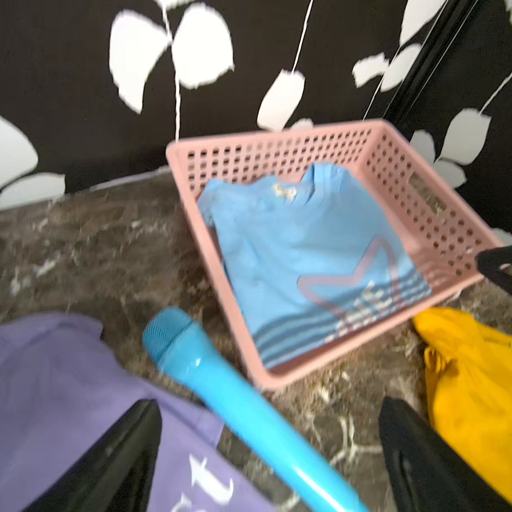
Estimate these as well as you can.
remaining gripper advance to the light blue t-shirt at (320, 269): 22.5 cm
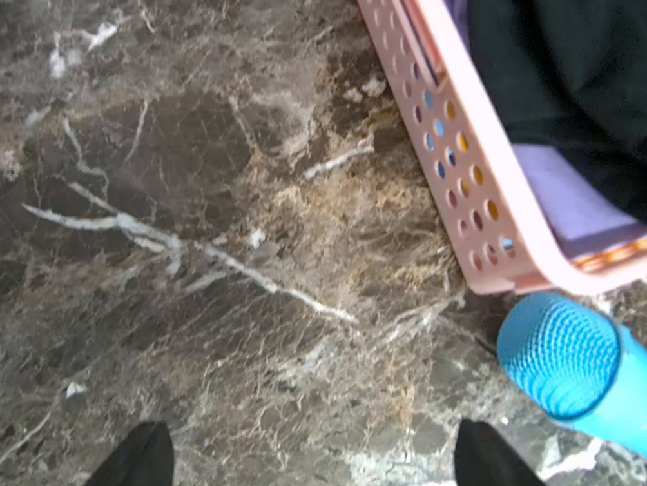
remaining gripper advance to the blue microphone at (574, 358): 6.4 cm
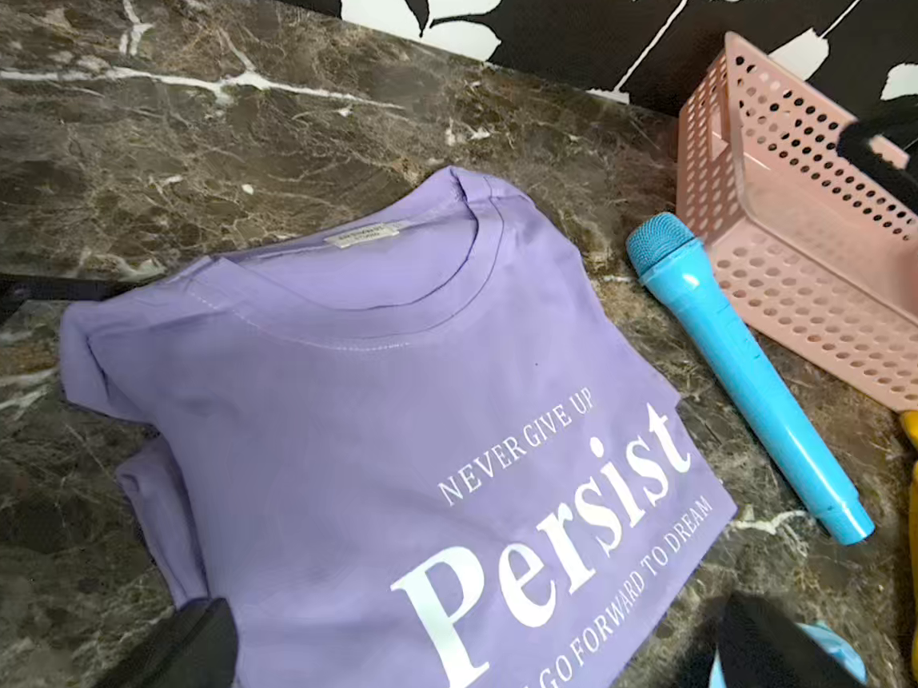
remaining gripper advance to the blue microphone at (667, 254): 28.7 cm
